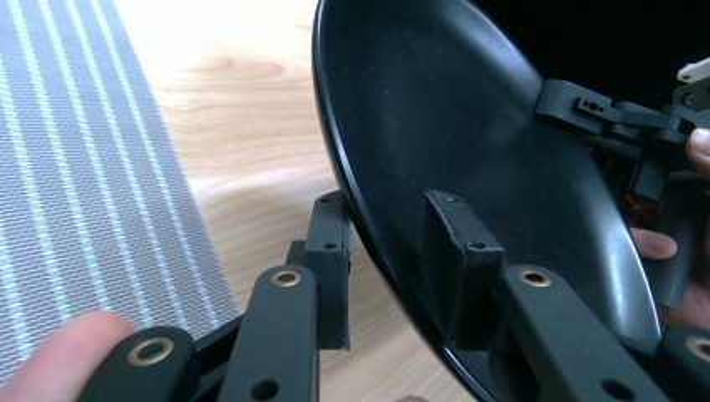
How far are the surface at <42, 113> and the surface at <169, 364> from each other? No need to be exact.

18 cm

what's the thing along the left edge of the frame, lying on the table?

It's a grey woven mat, like a placemat.

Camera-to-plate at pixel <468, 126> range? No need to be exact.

20 cm

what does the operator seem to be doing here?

They seem to be handling a dark, shiny dish with two hand-held grippers.

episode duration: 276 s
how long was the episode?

The episode lasted 276 s.

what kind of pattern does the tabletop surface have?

It has a light wood grain pattern.

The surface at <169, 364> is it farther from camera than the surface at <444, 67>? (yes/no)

No

